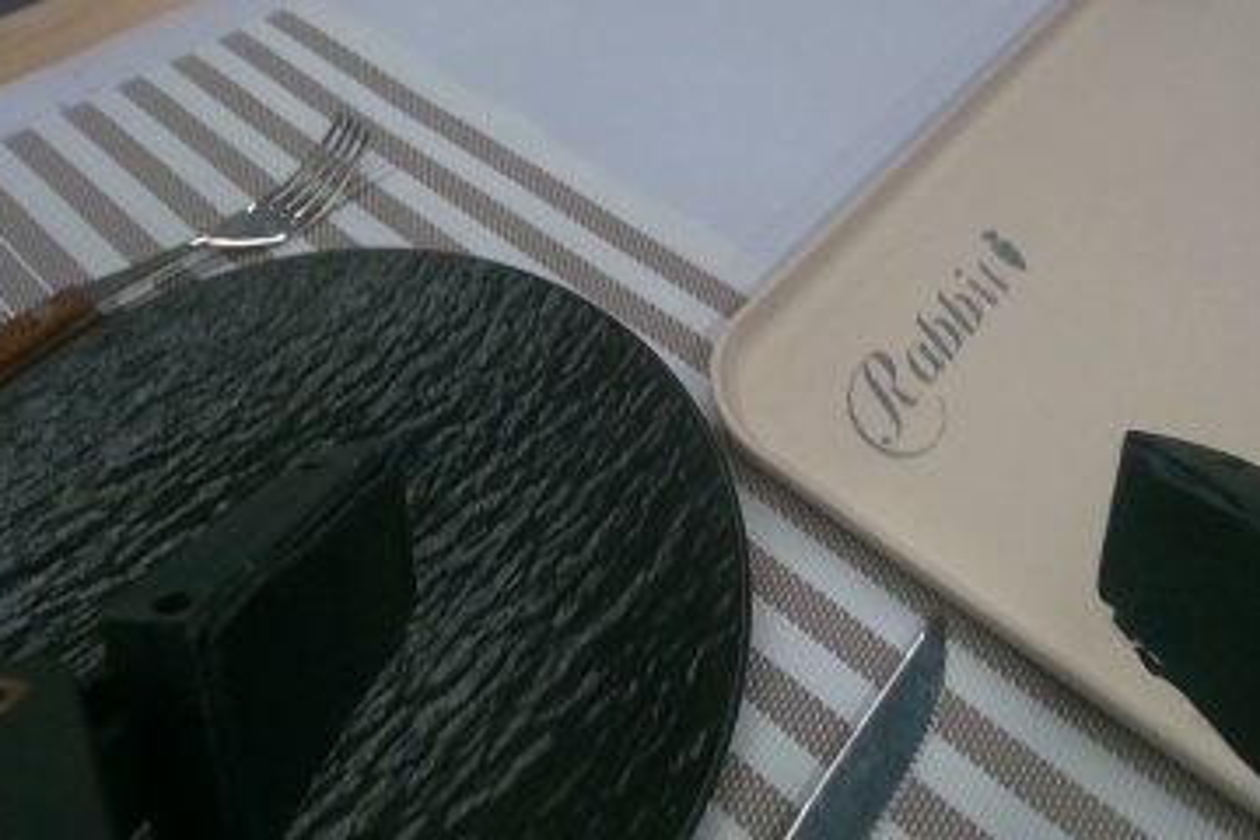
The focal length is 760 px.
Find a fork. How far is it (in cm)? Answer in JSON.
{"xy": [327, 180], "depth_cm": 27.9}
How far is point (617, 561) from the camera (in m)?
0.186
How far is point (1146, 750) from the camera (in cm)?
17.7
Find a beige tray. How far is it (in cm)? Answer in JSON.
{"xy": [1142, 218], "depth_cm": 27.2}
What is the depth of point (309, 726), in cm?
6.9
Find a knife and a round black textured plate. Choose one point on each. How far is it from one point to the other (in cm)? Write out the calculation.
Knife: pixel (918, 687), depth ≈ 18.4 cm
Round black textured plate: pixel (537, 726), depth ≈ 16.7 cm
Offset across the image ≈ 9.0 cm
Depth offset = 18.4 − 16.7 = 1.7 cm
Total distance = √(offset across the image² + depth offset²) = √(9.0² + 1.7²) = 9.2 cm
